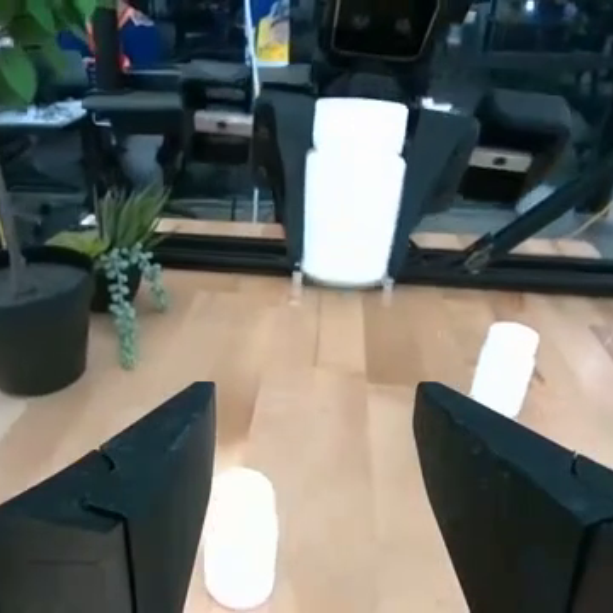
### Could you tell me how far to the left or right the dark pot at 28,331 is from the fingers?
The lateral move that lines the hand up with the dark pot at 28,331 is 18.0 centimetres left.

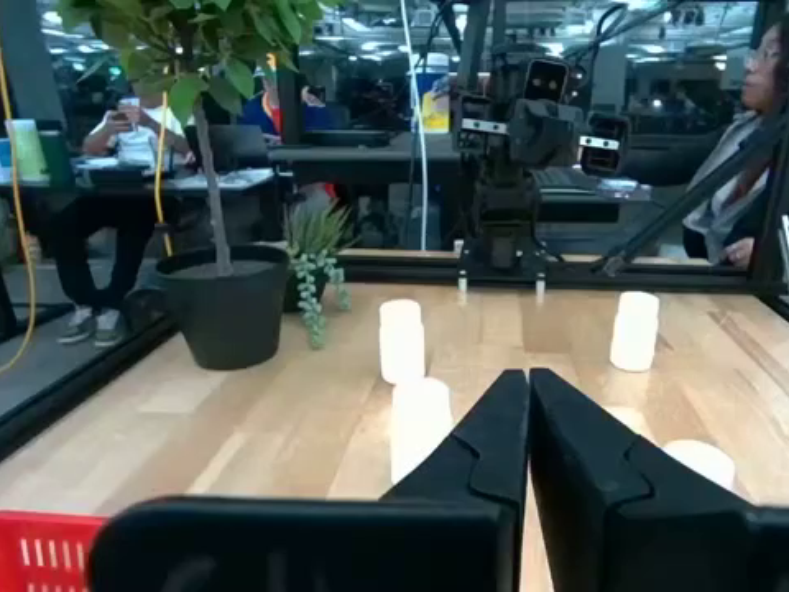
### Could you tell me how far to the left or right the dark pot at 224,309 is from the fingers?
The lateral move that lines the hand up with the dark pot at 224,309 is 22.1 centimetres left.

